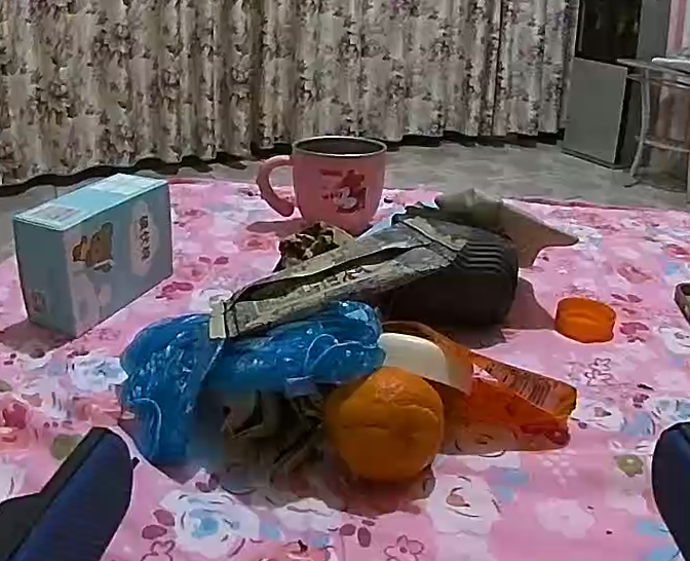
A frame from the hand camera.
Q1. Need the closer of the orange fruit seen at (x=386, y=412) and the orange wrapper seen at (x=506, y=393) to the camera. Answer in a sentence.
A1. Pretty sure it's the orange fruit.

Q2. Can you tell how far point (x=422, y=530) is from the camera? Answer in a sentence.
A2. That's 22.9 centimetres.

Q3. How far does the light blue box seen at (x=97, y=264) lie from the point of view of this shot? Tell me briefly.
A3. Roughly 36.4 centimetres from the viewpoint.

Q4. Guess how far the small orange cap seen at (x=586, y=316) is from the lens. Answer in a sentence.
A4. I'd say 39.3 centimetres.

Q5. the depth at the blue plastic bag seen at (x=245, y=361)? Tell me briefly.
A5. Close to 25.6 centimetres.

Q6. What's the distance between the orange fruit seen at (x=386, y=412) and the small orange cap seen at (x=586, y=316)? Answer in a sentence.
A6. I get 20.9 centimetres.

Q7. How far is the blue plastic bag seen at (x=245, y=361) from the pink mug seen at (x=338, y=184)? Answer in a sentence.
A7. It comes to 26.8 centimetres.

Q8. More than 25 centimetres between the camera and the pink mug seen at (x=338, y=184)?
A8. yes

